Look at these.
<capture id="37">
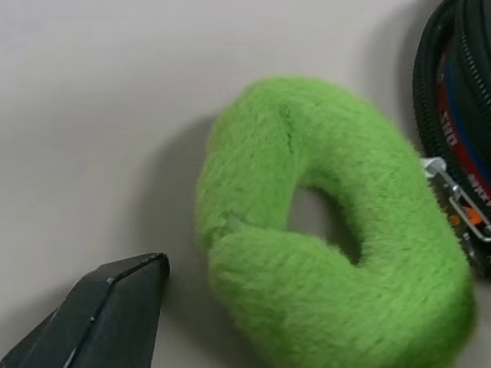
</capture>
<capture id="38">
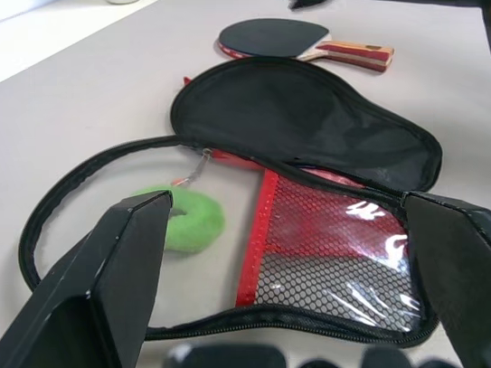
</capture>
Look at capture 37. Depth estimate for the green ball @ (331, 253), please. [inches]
~3.6 in

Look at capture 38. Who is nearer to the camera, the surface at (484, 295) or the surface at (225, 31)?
the surface at (484, 295)

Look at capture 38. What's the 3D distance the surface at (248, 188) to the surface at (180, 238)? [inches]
~3.0 in

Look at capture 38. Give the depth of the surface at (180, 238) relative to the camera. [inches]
~9.8 in

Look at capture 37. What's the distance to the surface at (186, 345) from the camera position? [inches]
~3.8 in

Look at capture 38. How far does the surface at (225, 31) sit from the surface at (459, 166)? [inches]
~15.7 in

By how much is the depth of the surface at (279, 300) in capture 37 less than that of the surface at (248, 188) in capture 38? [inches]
8.3 in

